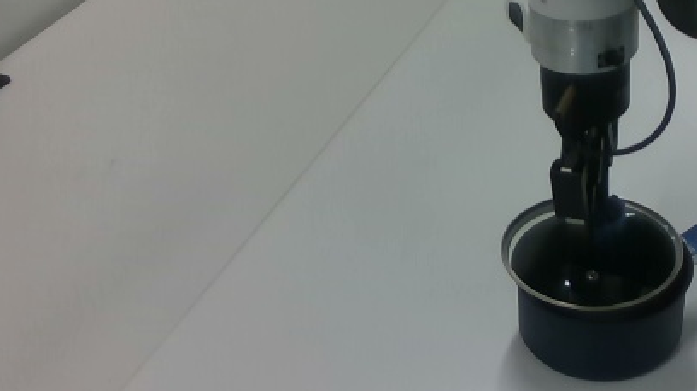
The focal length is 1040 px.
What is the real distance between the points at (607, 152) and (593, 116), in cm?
8.6
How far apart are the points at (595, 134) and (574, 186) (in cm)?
5.8
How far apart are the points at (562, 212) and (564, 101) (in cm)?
10.0
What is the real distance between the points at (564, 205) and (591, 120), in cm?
8.3
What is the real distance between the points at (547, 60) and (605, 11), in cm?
6.4
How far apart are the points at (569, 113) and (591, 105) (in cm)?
2.0
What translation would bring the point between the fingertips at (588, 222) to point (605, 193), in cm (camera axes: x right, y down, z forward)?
1.7, -2.7, 0.7
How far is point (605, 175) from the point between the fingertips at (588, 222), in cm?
4.6
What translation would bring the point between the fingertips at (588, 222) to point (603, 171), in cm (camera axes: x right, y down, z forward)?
1.4, -4.7, 0.0
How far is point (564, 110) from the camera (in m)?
0.847
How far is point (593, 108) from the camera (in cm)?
83.9
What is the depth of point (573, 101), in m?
0.837
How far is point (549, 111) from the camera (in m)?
0.861
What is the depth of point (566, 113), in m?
0.847
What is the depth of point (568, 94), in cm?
83.6
